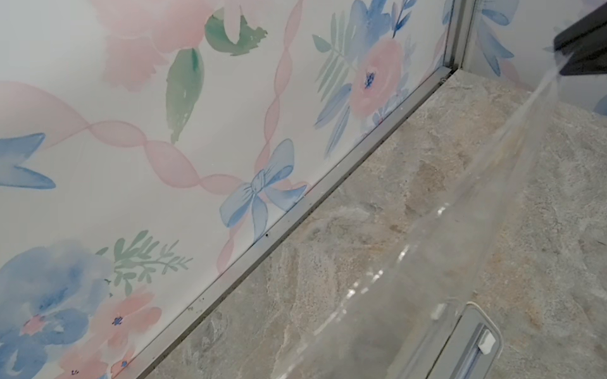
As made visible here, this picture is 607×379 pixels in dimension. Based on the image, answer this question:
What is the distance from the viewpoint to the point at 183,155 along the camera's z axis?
0.448 metres

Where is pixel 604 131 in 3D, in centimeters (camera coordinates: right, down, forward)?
(44.0, -8.1, 70.5)

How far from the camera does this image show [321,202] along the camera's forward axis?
64.9 centimetres

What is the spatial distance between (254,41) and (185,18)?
9.9 cm

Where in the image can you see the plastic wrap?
(434, 258)

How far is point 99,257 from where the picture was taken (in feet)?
1.345

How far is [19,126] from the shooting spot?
11.79 inches

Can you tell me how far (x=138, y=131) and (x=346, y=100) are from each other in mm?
361

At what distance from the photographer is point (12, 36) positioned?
0.897ft

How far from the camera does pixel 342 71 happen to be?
62.4 centimetres

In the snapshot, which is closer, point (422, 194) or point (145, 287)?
point (145, 287)

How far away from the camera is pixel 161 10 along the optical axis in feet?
1.178

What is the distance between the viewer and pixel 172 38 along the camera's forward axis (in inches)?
14.94

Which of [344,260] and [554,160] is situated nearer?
[344,260]

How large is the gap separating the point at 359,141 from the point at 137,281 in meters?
0.430

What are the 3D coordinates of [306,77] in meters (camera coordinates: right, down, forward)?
(0.000, -0.138, 0.564)

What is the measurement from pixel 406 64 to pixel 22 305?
661mm
